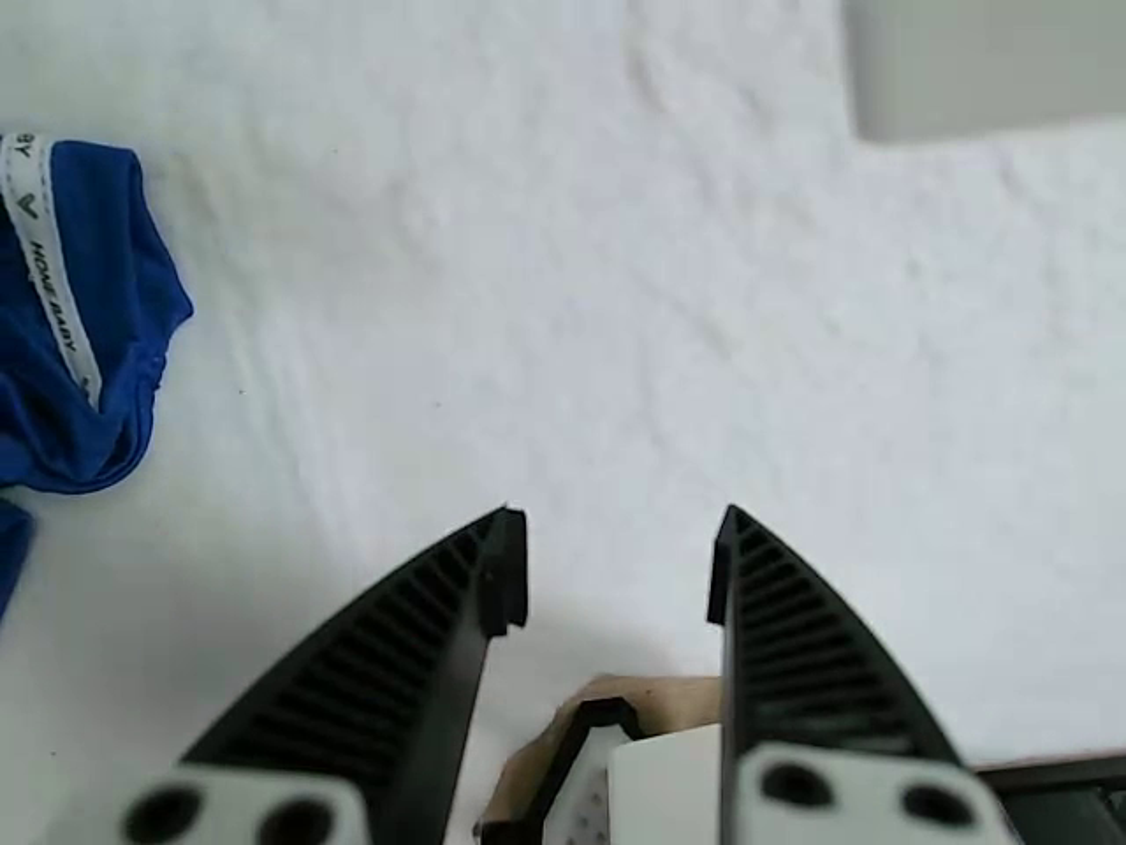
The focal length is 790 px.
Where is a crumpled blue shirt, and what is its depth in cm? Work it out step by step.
Position in the image: (80, 317)
Endpoints: (96, 143), (96, 490)
Span in the image = 490 - 143 = 347 px
Physical span: about 8.3 cm
Distance = focal length * physical span / span in the image = 790 * 8.3 / 347 = 18.9 cm
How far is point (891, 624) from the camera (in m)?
0.25
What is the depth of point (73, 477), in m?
0.19
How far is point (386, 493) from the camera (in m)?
0.23
